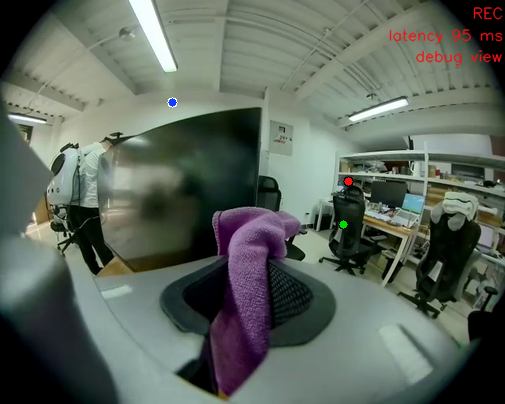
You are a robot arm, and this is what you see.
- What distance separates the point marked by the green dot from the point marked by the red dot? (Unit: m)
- approximately 1.99 m
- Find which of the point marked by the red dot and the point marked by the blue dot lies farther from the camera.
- the point marked by the red dot
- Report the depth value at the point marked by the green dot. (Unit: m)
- approximately 1.06 m
